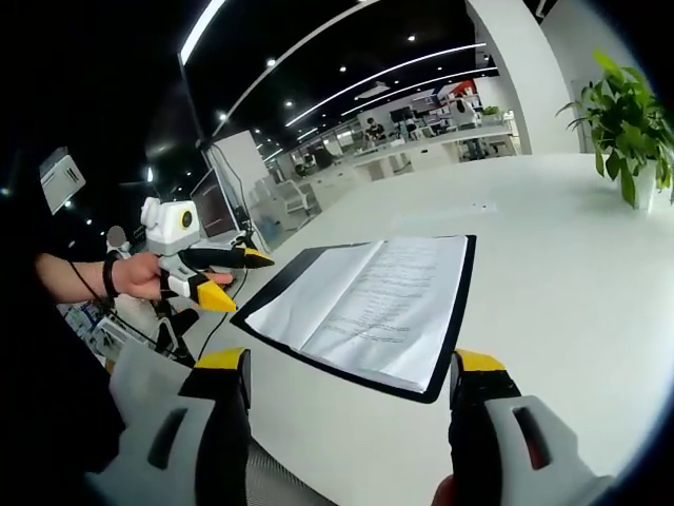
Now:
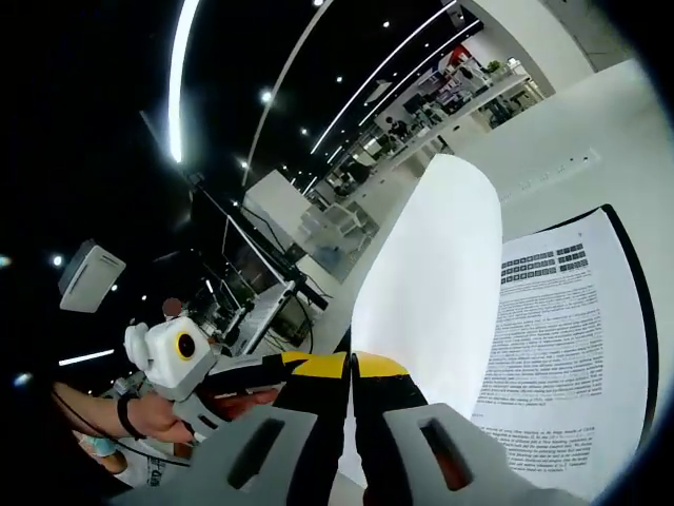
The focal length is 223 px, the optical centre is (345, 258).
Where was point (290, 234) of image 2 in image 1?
[242, 195]
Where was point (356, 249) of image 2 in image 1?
[295, 228]
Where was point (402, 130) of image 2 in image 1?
[379, 133]
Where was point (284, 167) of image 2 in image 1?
[257, 130]
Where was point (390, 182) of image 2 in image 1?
[346, 177]
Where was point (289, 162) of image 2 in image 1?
[262, 128]
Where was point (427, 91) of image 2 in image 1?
[417, 108]
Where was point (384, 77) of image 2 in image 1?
[385, 81]
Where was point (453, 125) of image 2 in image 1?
[422, 148]
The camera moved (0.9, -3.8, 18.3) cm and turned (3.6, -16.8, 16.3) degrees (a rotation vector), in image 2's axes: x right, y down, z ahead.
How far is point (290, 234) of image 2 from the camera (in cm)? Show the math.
In image 1: (242, 195)
Lens distortion: too large to triangulate
Depth ≈ 433.3 cm
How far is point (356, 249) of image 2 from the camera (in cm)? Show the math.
In image 1: (295, 228)
Lens distortion: small
Corrected for the turn = (295, 228) rotated by (-3.6, 16.8, -16.3) degrees = (356, 248)
Disparity in y = 248 - 249 = -1 px, too small to triangulate
Depth ≈ 360.0 cm
